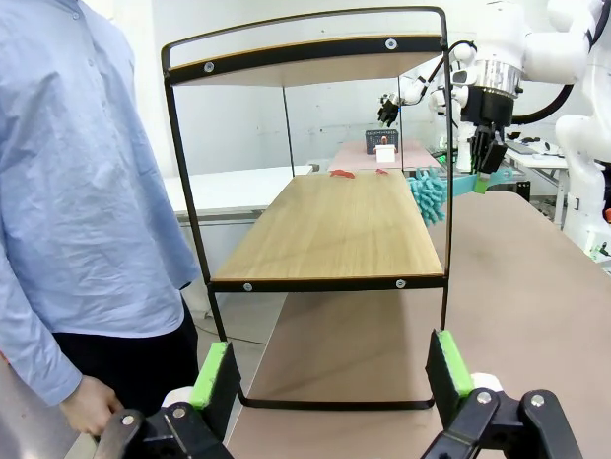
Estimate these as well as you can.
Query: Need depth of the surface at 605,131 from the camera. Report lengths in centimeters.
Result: 62.6 cm
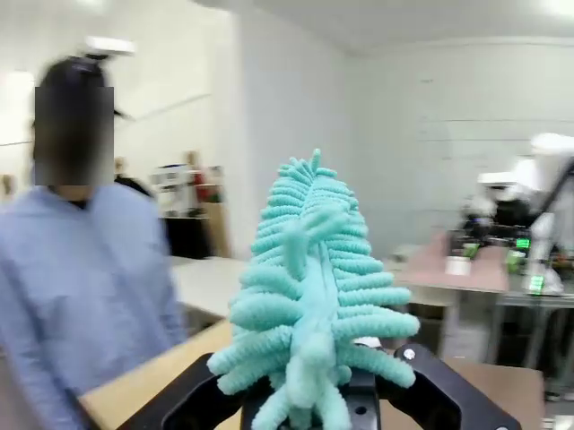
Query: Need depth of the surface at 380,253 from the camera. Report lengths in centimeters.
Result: 359.0 cm
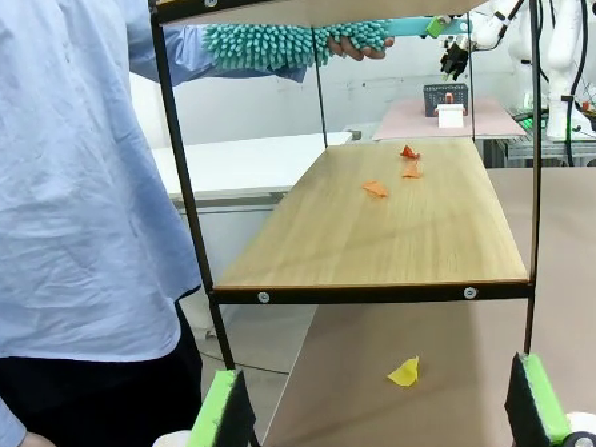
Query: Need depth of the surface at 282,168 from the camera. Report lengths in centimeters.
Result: 124.4 cm
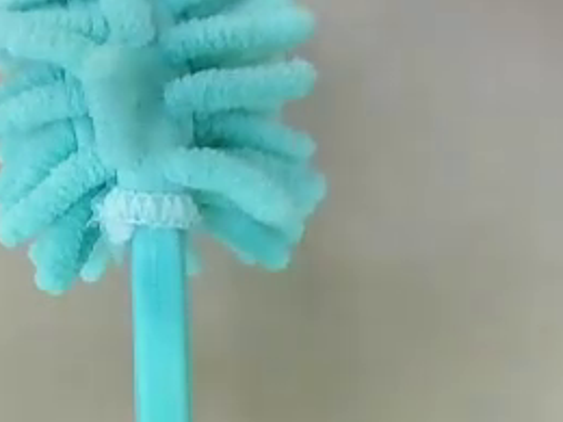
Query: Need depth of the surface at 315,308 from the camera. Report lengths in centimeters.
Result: 33.5 cm
